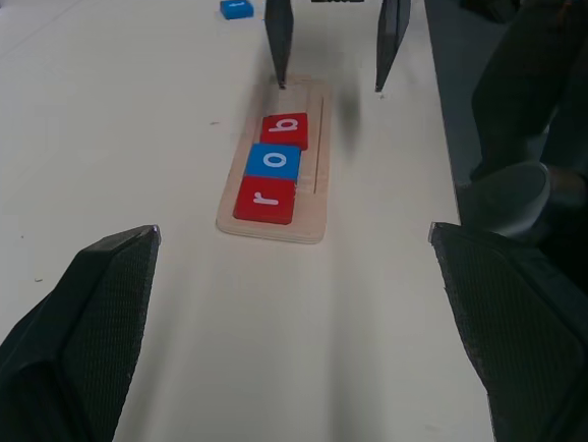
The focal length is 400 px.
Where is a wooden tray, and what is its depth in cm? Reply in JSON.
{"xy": [308, 209], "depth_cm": 23.1}
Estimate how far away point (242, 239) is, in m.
0.222
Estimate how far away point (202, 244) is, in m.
0.220
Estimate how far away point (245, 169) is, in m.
0.244
